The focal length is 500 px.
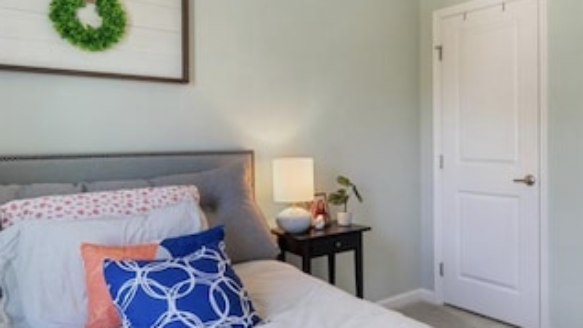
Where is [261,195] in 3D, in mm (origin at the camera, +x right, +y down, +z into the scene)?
(-150, 172, 2939)

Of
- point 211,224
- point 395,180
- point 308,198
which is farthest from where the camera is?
point 395,180

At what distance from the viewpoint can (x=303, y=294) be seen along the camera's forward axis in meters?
1.81

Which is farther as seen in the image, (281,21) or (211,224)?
(281,21)

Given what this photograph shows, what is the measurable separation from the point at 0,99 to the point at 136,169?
22.6 inches

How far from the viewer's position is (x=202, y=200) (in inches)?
94.6

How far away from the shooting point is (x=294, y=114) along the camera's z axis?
9.86 ft

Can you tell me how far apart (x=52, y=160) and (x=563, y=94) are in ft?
8.37

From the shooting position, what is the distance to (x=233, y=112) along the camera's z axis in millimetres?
2802

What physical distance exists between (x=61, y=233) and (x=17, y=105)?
2.70 ft

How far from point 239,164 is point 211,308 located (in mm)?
1109

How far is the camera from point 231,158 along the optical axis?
8.74ft

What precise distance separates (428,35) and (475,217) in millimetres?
1349

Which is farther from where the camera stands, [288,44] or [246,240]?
[288,44]

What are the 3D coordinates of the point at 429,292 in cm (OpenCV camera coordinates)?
(102, 93, 355)

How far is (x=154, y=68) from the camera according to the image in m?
2.54

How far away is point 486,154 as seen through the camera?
10.1 ft

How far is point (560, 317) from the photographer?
8.81 feet

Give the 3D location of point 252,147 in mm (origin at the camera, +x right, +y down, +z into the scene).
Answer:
(-199, -99, 2874)

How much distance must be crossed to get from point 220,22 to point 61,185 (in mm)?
1154

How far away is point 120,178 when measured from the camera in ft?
7.78

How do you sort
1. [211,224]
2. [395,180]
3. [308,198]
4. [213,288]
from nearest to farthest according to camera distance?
[213,288] < [211,224] < [308,198] < [395,180]

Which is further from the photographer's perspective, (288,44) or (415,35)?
(415,35)
